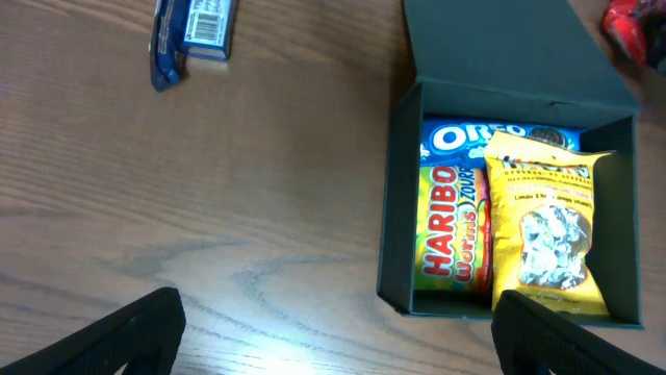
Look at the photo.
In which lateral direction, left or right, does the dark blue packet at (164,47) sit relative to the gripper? left
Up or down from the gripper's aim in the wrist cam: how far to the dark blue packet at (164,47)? up by 5.3 cm
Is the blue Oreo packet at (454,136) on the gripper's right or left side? right
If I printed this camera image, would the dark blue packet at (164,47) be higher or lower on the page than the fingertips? higher
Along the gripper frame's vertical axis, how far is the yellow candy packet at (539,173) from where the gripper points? down by 4.7 cm
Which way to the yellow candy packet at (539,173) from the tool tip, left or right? right
